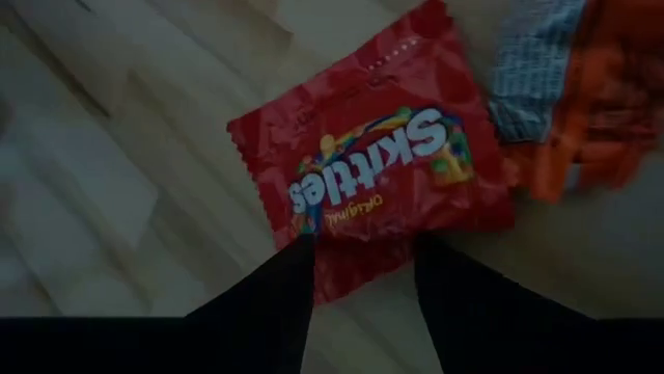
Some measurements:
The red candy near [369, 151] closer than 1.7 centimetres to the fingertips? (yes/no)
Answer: No
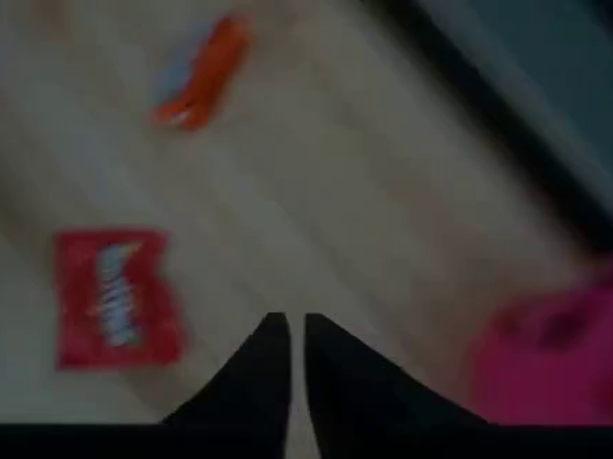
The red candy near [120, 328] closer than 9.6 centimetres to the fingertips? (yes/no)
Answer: No
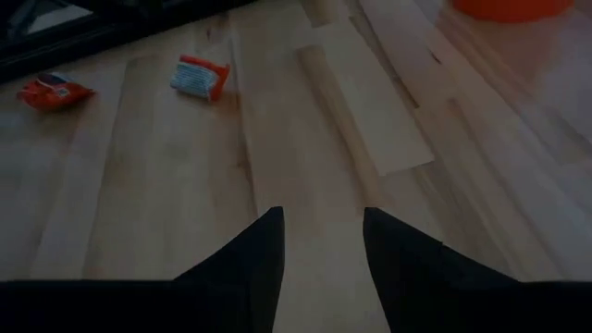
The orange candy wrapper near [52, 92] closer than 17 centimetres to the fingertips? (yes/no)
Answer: No
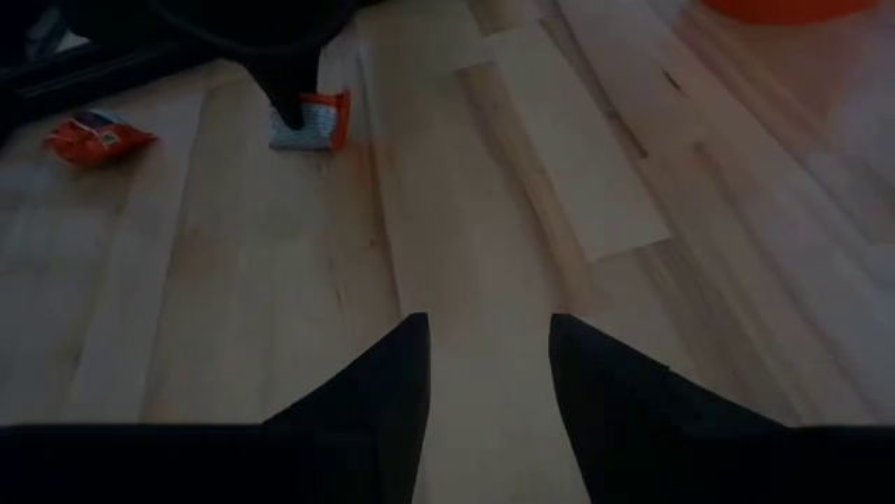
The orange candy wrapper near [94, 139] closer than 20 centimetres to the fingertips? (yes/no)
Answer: No
